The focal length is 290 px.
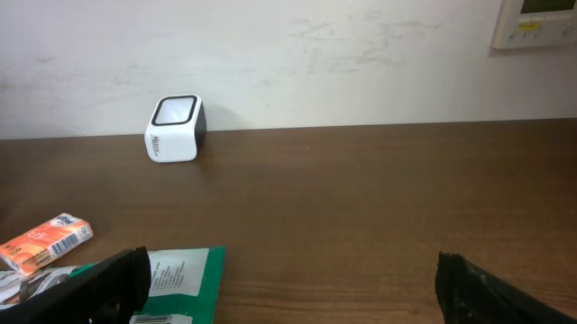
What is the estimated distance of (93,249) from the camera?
0.351m

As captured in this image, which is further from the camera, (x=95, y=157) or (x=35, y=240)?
(x=95, y=157)

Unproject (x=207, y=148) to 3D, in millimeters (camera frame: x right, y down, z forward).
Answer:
(-154, -26, 576)

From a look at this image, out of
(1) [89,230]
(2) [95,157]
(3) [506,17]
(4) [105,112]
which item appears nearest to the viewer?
(1) [89,230]

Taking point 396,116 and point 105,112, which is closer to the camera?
point 396,116

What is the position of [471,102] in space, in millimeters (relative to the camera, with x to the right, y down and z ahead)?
(370, -117, 577)

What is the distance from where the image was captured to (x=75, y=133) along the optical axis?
2.241 ft

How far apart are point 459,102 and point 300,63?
32.5 cm

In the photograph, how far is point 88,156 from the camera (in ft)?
1.913

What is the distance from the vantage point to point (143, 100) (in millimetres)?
627

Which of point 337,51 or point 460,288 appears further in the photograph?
point 337,51

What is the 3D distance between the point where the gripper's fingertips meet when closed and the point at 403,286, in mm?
229

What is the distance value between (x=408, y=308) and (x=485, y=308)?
217 mm

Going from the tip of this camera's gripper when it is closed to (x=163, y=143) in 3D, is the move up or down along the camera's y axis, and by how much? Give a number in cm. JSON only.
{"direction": "up", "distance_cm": 6.6}

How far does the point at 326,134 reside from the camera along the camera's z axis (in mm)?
590

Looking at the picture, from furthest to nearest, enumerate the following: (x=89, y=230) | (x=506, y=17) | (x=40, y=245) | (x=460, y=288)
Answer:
1. (x=506, y=17)
2. (x=89, y=230)
3. (x=40, y=245)
4. (x=460, y=288)

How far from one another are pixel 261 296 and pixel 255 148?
0.324 metres

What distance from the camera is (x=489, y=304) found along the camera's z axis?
2.71 inches

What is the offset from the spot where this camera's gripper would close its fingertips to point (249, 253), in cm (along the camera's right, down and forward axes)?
(-4.1, 6.9, 23.3)

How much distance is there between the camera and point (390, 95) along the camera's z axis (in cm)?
58.3

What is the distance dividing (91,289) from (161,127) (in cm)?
48.5

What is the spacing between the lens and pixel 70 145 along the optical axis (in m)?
0.641

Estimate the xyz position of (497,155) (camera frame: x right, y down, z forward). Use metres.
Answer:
(0.346, -0.009, 0.474)

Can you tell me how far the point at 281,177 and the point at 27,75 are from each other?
0.604 m

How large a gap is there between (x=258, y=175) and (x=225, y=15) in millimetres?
301

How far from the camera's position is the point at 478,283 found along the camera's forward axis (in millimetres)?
73

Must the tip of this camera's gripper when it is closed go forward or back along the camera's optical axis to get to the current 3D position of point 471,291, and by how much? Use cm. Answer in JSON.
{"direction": "back", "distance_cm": 1.9}
